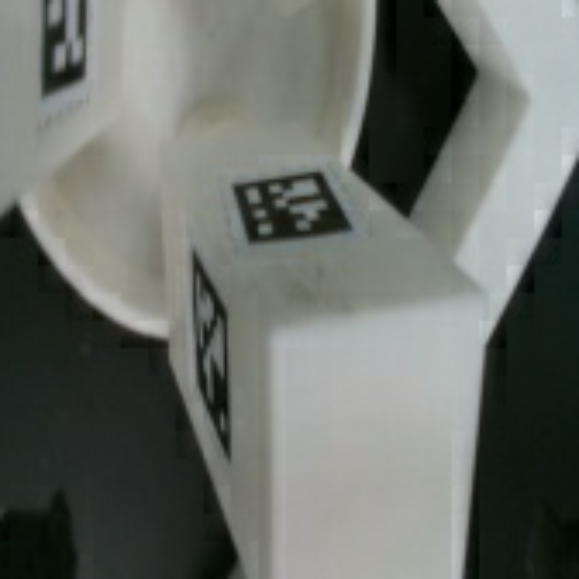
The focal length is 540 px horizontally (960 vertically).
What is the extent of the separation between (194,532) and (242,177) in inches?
4.26

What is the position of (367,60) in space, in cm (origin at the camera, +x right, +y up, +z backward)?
(2.1, 3.5, -14.7)

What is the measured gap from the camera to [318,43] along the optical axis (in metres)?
0.163

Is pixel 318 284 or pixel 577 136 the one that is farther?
pixel 577 136

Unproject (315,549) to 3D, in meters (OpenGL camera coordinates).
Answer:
(0.004, -0.024, -0.090)

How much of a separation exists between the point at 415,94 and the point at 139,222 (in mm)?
93

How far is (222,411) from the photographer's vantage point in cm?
10.7

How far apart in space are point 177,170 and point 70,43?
1.07 inches

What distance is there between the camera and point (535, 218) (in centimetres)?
16.6

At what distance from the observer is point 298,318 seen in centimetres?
8.1

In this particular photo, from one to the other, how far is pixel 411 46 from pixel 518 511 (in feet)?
0.392

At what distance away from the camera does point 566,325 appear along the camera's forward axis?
21.5 centimetres

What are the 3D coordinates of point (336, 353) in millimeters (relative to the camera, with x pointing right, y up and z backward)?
(7, -5, -83)

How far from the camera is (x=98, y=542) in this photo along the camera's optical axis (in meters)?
0.193

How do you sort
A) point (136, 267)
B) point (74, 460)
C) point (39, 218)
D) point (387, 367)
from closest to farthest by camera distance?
point (387, 367)
point (39, 218)
point (136, 267)
point (74, 460)

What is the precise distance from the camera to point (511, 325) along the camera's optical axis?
0.210 meters

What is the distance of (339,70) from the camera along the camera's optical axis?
163 mm

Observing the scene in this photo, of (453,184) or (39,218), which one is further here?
(453,184)

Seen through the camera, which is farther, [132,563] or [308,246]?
[132,563]

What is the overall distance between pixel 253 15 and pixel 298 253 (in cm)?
7.7

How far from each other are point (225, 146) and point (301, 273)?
4.5 cm

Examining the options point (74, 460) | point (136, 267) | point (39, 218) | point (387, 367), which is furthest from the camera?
point (74, 460)

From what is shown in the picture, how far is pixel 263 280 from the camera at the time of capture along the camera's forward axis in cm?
8.8
